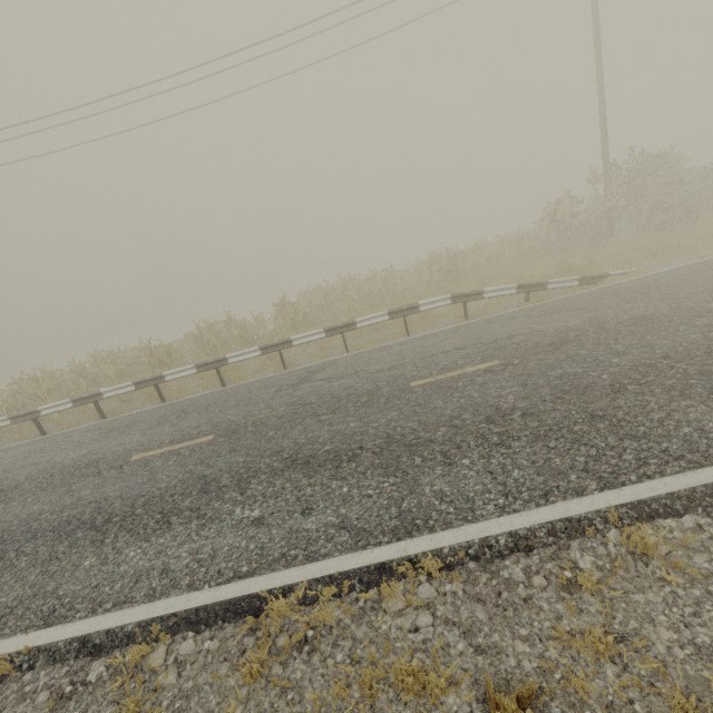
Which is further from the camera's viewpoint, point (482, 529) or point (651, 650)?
point (482, 529)

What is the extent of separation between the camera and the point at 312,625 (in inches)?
127

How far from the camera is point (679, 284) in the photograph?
8.41 meters

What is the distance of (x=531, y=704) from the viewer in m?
2.38

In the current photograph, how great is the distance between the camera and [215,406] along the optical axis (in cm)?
906

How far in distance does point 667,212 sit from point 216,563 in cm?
1896

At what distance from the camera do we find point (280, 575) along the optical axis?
3.72 metres

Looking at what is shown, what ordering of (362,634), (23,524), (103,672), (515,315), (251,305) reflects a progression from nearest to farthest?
(362,634) → (103,672) → (23,524) → (515,315) → (251,305)

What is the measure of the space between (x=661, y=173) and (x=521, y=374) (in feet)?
48.7

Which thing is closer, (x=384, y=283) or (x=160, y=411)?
(x=160, y=411)

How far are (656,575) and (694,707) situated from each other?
0.91 metres

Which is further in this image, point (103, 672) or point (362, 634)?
point (103, 672)

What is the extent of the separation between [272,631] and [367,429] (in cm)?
303

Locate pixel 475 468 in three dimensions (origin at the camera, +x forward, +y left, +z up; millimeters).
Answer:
(4383, -1459, -1376)

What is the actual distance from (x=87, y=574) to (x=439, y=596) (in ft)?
14.2

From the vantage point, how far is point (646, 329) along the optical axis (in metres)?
6.57

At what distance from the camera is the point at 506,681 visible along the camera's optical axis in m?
2.54

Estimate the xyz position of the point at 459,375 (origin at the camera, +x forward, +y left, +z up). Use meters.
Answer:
(6.81, -1.97, -0.37)

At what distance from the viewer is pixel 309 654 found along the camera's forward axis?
10.0 feet

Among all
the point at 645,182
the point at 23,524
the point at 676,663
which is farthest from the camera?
the point at 645,182

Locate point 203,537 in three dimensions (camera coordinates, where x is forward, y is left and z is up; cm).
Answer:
(451, 194, -229)

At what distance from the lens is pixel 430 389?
260 inches

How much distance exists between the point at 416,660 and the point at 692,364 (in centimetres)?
552
